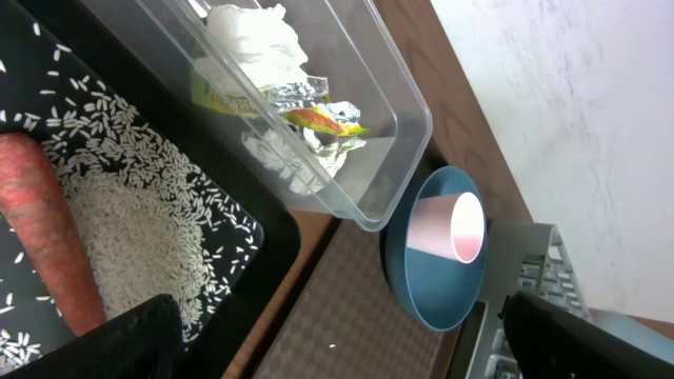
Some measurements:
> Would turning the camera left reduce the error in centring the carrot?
Yes
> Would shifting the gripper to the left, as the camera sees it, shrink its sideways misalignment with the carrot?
Yes
